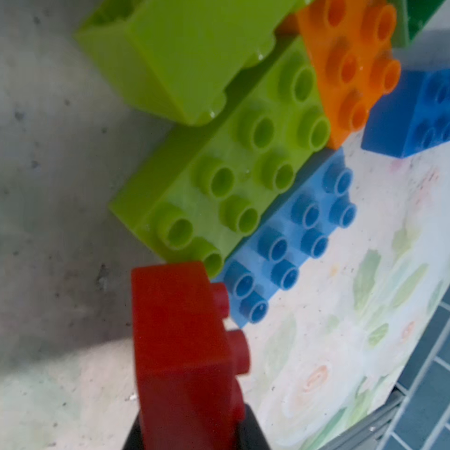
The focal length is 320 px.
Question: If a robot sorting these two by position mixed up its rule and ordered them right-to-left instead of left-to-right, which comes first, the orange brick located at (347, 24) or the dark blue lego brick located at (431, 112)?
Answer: the dark blue lego brick

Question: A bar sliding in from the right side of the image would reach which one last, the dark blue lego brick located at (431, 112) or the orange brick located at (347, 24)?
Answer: the orange brick

